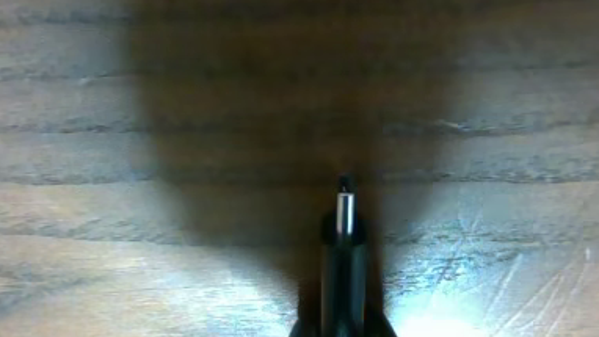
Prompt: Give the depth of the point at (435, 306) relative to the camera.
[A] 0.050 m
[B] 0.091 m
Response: B

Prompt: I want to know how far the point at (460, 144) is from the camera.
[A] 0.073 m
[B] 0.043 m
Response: A

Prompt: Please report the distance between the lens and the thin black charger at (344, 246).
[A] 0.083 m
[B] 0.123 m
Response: A

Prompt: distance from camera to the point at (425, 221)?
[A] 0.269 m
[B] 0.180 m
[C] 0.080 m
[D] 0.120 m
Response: C

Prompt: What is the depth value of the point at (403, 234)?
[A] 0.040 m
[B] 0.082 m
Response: B

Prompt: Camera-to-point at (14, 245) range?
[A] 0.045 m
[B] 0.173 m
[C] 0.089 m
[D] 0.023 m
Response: C

